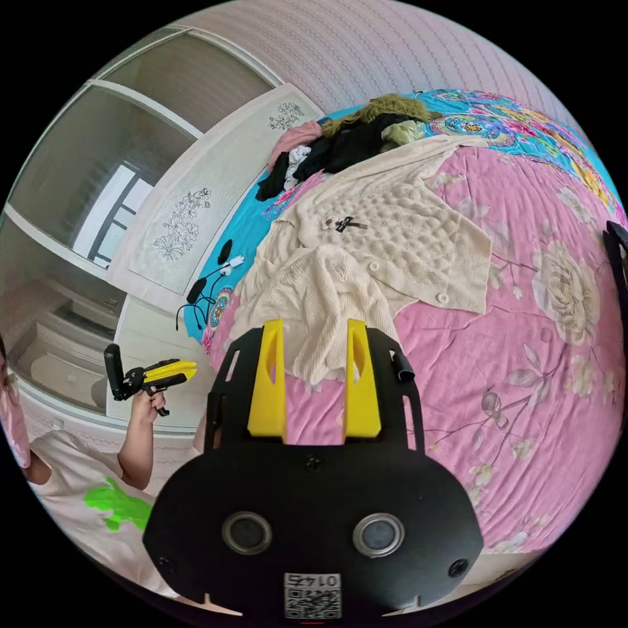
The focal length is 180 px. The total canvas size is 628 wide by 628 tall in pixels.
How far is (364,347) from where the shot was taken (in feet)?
0.298

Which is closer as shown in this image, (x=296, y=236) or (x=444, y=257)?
(x=444, y=257)

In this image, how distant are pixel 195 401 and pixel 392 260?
4.611 ft

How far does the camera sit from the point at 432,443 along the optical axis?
0.157m

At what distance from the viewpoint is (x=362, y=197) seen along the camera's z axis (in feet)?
1.122

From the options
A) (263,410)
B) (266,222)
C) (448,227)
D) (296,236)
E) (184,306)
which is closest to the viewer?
(263,410)

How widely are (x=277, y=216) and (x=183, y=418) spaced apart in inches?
55.31

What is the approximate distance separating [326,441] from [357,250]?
30.9 centimetres

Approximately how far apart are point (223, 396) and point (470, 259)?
0.322m

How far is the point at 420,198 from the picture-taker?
25.4 centimetres

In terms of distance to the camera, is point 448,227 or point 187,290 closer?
point 448,227

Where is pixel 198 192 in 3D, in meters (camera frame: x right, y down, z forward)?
(-0.542, -0.604, 0.648)

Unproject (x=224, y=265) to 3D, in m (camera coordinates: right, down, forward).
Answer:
(-0.315, -0.193, 0.601)

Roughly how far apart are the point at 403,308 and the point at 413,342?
0.050 meters

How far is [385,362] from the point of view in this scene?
0.270 ft

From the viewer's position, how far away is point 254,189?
31.17 inches

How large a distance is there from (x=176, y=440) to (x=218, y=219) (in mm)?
1476

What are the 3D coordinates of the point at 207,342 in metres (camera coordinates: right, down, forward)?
(-0.345, 0.075, 0.546)

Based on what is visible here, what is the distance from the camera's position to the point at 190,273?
0.742 metres

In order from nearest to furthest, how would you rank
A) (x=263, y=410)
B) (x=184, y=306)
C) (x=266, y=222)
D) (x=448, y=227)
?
(x=263, y=410) → (x=448, y=227) → (x=266, y=222) → (x=184, y=306)

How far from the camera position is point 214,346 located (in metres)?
0.493

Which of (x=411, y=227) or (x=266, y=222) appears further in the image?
(x=266, y=222)

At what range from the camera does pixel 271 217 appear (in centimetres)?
59.0
